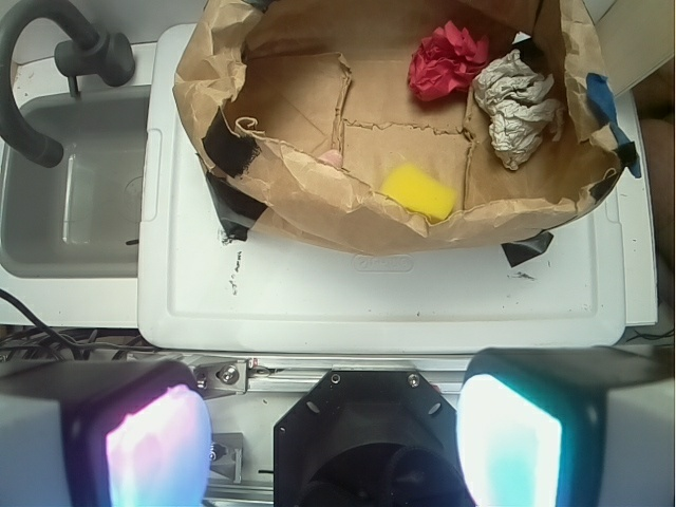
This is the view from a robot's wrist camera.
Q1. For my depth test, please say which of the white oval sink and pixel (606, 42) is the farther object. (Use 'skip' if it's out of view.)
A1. skip

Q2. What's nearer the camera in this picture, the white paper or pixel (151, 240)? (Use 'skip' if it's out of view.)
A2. I'd say the white paper.

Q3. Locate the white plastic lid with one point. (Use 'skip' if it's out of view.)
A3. (401, 297)

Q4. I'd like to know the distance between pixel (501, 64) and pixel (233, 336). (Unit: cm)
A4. 29 centimeters or so.

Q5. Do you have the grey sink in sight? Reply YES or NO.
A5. YES.

